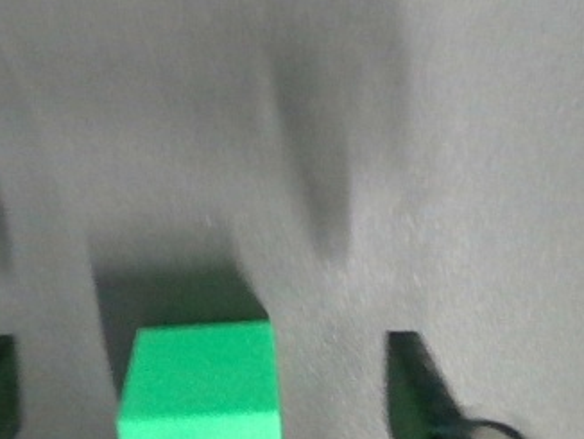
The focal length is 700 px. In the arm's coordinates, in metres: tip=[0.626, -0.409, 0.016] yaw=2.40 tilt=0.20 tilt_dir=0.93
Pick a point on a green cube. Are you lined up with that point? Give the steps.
Green cube: at (199, 429)
Where the gripper would land: (203, 384)
Gap right in the image ~ 0.000 m
Gap up in the image ~ 0.004 m
Image right, in the arm's axes = (cos(yaw), sin(yaw)) = (cos(2.40), sin(2.40)) = (-0.737, 0.675)
Image up, in the arm's axes = (-sin(yaw), cos(yaw)) = (-0.675, -0.737)
Move = gap right * image right + gap up * image up = 0.000 * (-0.737, 0.675) + 0.004 * (-0.675, -0.737) = (-0.003, -0.003) m
New position = tip + move = (0.626, -0.409) + (-0.003, -0.003) = (0.623, -0.412) m
Length of the move = sqrt((-0.003)**2 + (-0.003)**2) = 0.004 m
Lined up (within 0.02 m)? 0.004 < 0.02, so yes
